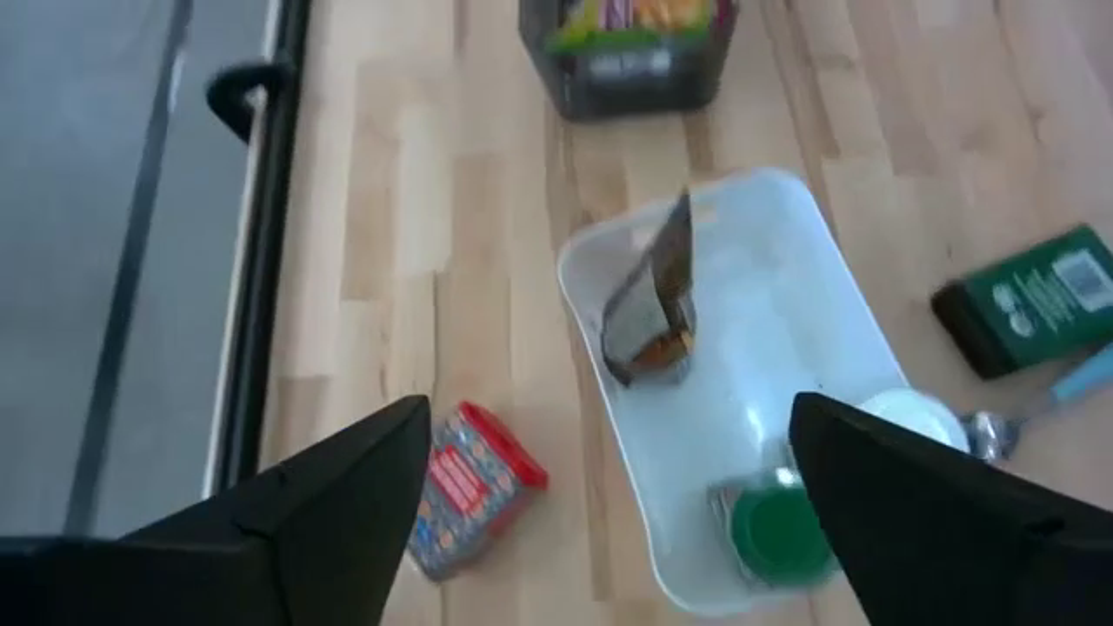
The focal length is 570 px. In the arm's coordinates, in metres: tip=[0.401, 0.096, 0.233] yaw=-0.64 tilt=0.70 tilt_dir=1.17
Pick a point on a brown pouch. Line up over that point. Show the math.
Brown pouch: pixel (647, 341)
Spot straight below the gripper: (661, 479)
Gap right in the image: about -0.001 m
Gap up in the image: about 0.072 m
Image right, in the arm's axes = (cos(yaw), sin(yaw)) = (cos(-0.64), sin(-0.64)) = (0.802, -0.597)
Image up, in the arm's axes = (-sin(yaw), cos(yaw)) = (0.597, 0.802)
Move = gap right * image right + gap up * image up = -0.001 * (0.802, -0.597) + 0.072 * (0.597, 0.802) = (0.042, 0.058) m
Goal = tip + move = (0.401, 0.096) + (0.042, 0.058) = (0.443, 0.154) m
Length of the move = sqrt(0.042^2 + 0.058^2) = 0.072 m
Lined up already (within 0.02 m)? 0.072 >= 0.02, so no
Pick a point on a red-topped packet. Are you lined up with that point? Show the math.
Red-topped packet: pixel (484, 477)
Spot straight below the gripper: (661, 479)
Gap right in the image: about -0.095 m
Gap up in the image: about 0.000 m
Image right, in the arm's axes = (cos(yaw), sin(yaw)) = (cos(-0.64), sin(-0.64)) = (0.802, -0.597)
Image up, in the arm's axes = (-sin(yaw), cos(yaw)) = (0.597, 0.802)
Move = gap right * image right + gap up * image up = -0.095 * (0.802, -0.597) + 0.000 * (0.597, 0.802) = (-0.076, 0.057) m
Goal = tip + move = (0.401, 0.096) + (-0.076, 0.057) = (0.325, 0.153) m
Length of the move = sqrt((-0.076)^2 + 0.057^2) = 0.095 m
Lined up (within 0.02 m)? 0.095 >= 0.02, so no
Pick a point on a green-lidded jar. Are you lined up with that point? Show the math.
Green-lidded jar: pixel (774, 536)
Spot straight below the gripper: (661, 479)
Gap right in the image: about 0.047 m
Gap up in the image: about -0.028 m
Image right, in the arm's axes = (cos(yaw), sin(yaw)) = (cos(-0.64), sin(-0.64)) = (0.802, -0.597)
Image up, in the arm's axes = (-sin(yaw), cos(yaw)) = (0.597, 0.802)
Move = gap right * image right + gap up * image up = 0.047 * (0.802, -0.597) + (-0.028) * (0.597, 0.802) = (0.021, -0.051) m
Goal = tip + move = (0.401, 0.096) + (0.021, -0.051) = (0.422, 0.045) m
Length of the move = sqrt(0.021^2 + (-0.051)^2) = 0.055 m
Lined up (within 0.02 m)? 0.055 >= 0.02, so no
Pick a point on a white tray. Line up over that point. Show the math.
White tray: pixel (790, 338)
Spot straight below the gripper: (661, 479)
Gap right in the image: about 0.083 m
Gap up in the image: about 0.082 m
Image right, in the arm's axes = (cos(yaw), sin(yaw)) = (cos(-0.64), sin(-0.64)) = (0.802, -0.597)
Image up, in the arm's axes = (-sin(yaw), cos(yaw)) = (0.597, 0.802)
Move = gap right * image right + gap up * image up = 0.083 * (0.802, -0.597) + 0.082 * (0.597, 0.802) = (0.116, 0.016) m
Goal = tip + move = (0.401, 0.096) + (0.116, 0.016) = (0.517, 0.112) m
Length of the move = sqrt(0.116^2 + 0.016^2) = 0.117 m
Lined up already (within 0.02 m)? 0.117 >= 0.02, so no
